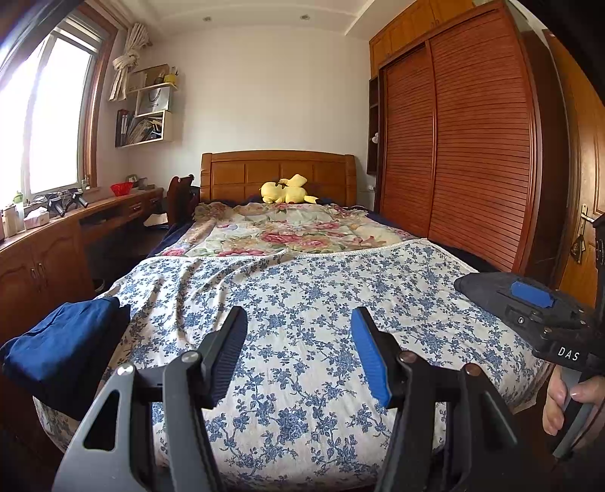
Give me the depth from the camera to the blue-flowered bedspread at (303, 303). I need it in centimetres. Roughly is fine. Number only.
66
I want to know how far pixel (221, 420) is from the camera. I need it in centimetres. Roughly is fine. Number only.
27
